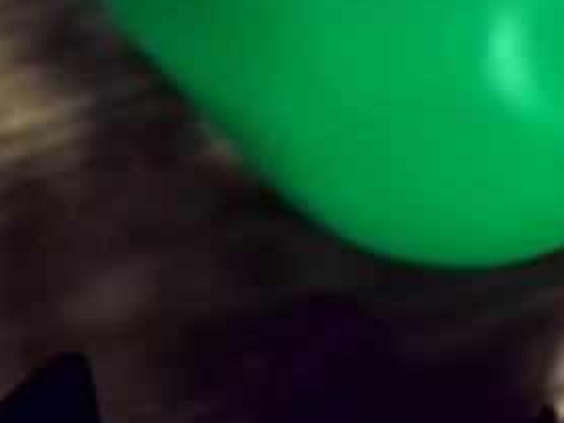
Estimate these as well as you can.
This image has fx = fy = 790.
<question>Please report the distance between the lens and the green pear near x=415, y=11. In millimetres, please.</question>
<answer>82</answer>
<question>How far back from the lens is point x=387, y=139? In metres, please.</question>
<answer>0.090</answer>
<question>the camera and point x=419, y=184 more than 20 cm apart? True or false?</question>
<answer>false</answer>
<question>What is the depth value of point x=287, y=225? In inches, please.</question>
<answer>5.9</answer>
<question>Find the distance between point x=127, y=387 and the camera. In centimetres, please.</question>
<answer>16.1</answer>
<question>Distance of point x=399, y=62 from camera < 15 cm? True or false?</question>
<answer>true</answer>
